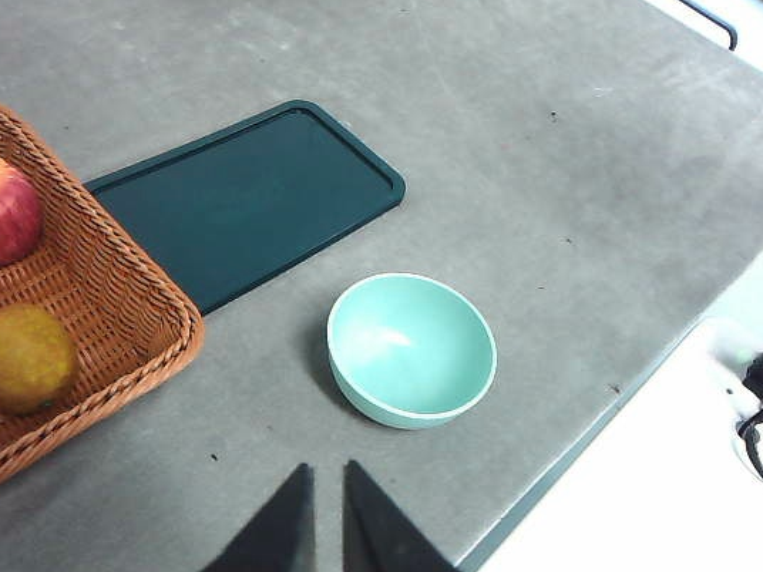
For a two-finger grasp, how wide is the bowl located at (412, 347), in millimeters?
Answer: 124 mm
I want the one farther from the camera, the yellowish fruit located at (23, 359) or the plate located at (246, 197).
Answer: the plate
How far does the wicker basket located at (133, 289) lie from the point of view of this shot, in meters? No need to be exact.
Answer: 0.44 m
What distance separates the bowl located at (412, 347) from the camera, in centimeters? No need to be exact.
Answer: 51 cm
